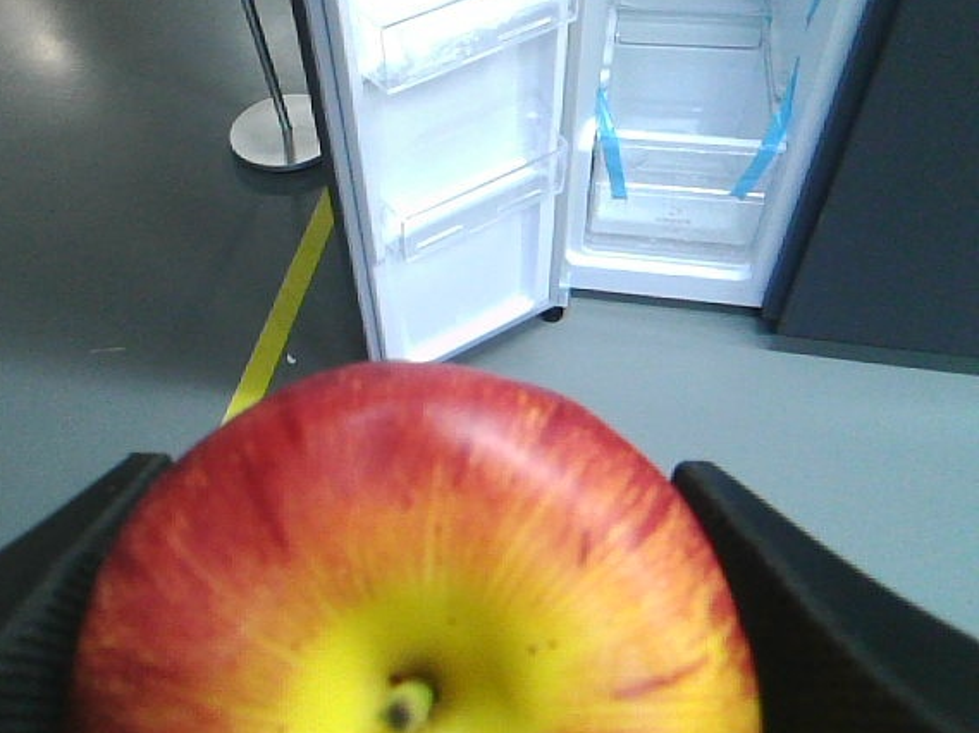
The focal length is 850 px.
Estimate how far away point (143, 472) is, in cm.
10.3
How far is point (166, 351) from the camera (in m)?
1.60
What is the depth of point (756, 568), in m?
0.09
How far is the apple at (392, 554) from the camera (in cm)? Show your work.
Physical size ≈ 6.3 cm
Edge pixels: (109, 554), (713, 554)
Size in pixels = 713 - 109 = 604 px
Depth = focal length · physical size / size in pixels = 850 · 6.3 / 604 = 8.9 cm
